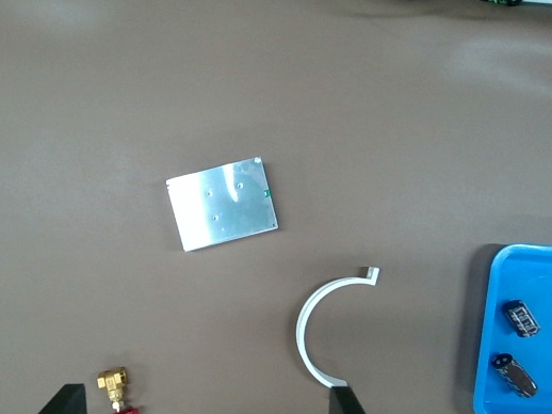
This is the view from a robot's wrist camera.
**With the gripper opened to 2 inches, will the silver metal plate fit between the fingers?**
No

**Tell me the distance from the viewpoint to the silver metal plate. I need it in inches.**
21.7 inches

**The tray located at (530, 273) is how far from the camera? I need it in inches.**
23.6 inches

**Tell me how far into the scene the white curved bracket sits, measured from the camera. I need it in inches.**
22.9 inches

